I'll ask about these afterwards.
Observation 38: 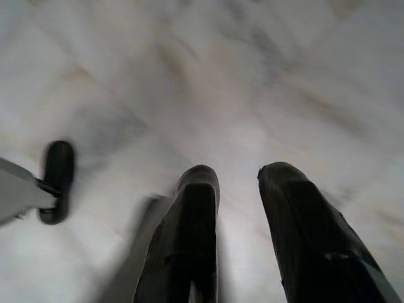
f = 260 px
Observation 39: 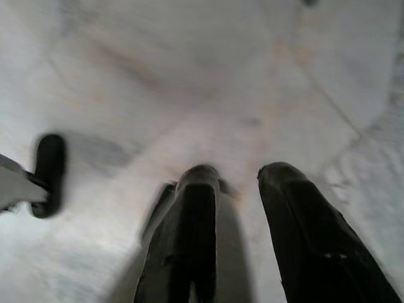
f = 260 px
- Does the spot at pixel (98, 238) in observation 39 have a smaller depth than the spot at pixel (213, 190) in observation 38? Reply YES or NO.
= NO
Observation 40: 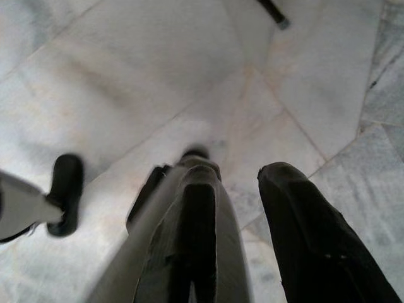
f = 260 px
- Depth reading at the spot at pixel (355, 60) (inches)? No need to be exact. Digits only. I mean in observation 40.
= 25
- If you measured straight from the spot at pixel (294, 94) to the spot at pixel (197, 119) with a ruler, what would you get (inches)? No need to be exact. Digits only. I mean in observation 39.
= 10
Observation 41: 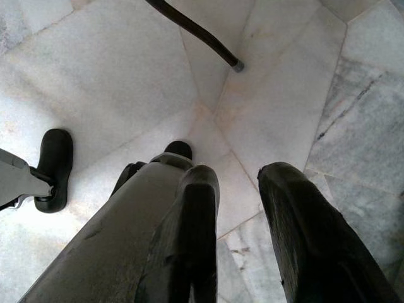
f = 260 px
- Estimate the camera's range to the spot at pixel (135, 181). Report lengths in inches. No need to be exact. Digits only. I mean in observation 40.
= 24
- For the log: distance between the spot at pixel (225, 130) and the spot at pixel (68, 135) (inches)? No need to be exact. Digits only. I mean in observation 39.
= 15
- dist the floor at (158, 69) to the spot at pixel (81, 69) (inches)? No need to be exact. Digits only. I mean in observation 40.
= 7
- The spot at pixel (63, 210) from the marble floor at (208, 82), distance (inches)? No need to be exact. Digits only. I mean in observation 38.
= 18
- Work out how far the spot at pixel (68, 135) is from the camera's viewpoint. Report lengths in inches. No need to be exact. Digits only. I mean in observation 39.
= 23
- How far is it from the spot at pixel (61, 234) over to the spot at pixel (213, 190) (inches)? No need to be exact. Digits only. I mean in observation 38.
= 28
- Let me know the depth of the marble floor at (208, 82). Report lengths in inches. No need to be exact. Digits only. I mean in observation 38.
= 25
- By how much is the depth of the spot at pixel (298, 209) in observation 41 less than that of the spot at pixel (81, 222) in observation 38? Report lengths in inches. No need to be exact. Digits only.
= 23
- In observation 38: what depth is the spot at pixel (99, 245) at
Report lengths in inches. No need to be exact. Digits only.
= 25
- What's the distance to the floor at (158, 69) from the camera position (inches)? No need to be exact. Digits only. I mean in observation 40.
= 24
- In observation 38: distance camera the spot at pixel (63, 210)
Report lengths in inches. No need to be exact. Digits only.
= 24
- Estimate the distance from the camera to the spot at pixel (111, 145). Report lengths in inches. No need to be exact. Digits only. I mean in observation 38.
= 25
